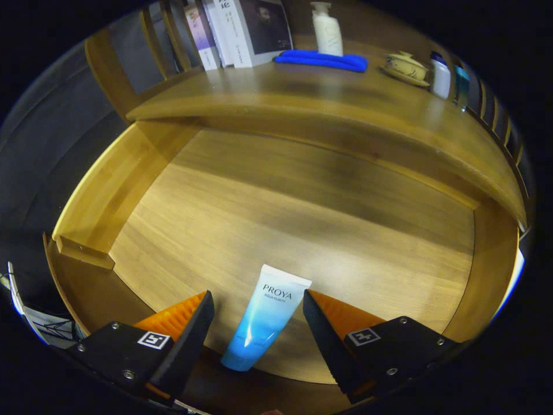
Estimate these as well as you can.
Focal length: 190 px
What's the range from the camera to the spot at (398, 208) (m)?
0.191 meters.
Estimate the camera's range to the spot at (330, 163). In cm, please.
23.2 centimeters.
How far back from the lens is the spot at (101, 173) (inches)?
6.0 inches.
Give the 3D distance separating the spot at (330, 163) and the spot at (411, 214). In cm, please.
12.8 centimeters.
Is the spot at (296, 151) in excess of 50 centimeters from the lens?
No.
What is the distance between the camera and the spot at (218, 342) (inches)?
5.1 inches.
